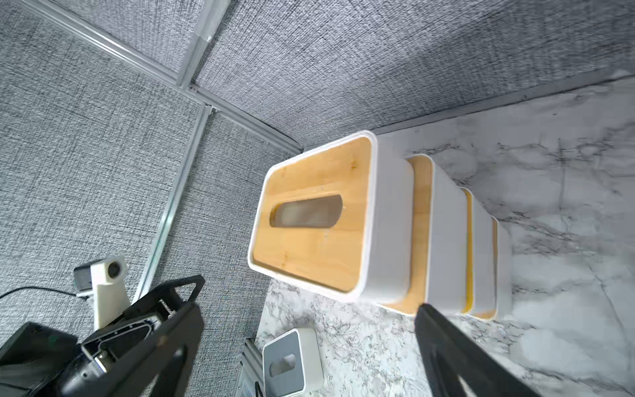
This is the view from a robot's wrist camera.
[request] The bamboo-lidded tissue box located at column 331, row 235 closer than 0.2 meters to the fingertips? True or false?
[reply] true
